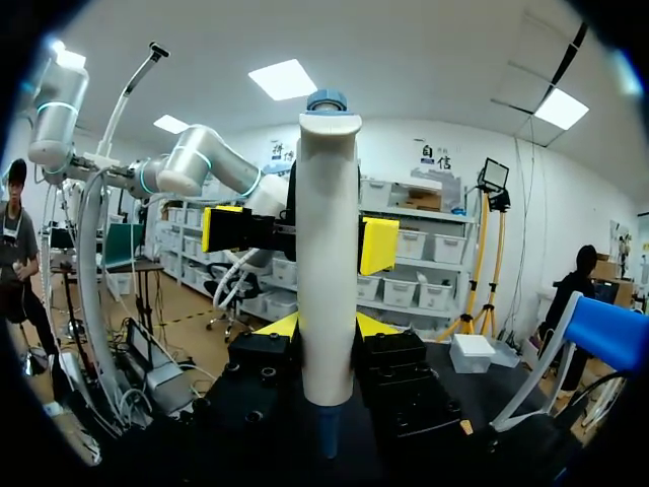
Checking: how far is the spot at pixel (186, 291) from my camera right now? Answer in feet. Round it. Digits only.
8
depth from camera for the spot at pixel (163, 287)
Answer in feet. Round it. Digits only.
8
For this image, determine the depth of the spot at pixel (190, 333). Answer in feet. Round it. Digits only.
5
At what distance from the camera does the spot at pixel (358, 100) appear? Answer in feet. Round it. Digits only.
7
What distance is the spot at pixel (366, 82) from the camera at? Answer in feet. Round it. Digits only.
6
